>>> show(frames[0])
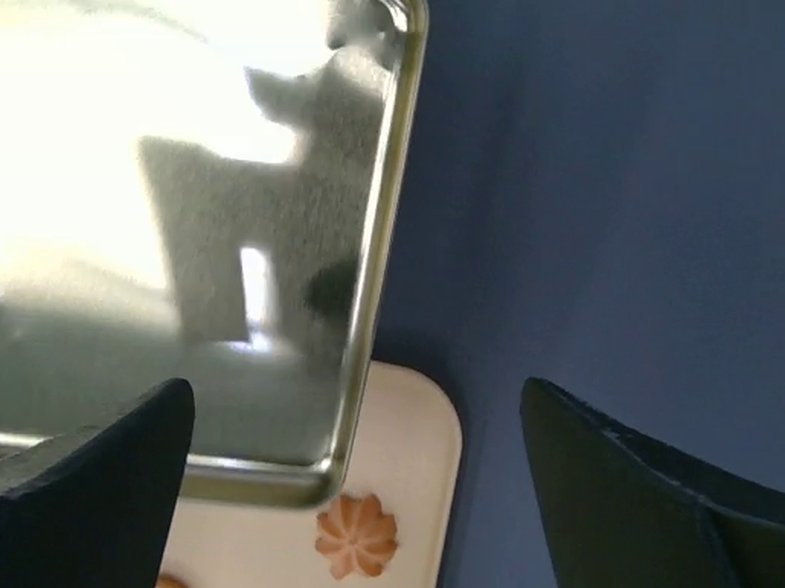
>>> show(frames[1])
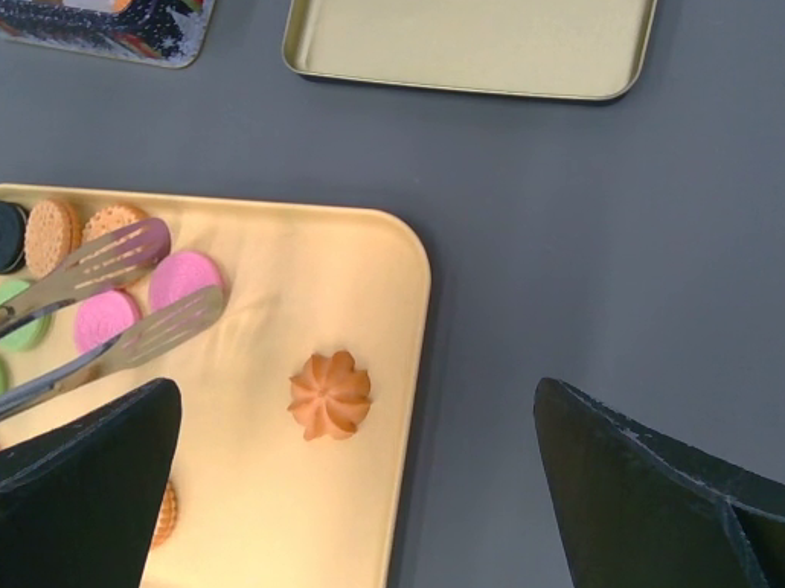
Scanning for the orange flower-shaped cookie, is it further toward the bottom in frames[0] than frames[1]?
Yes
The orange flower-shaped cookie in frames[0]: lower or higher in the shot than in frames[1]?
Lower
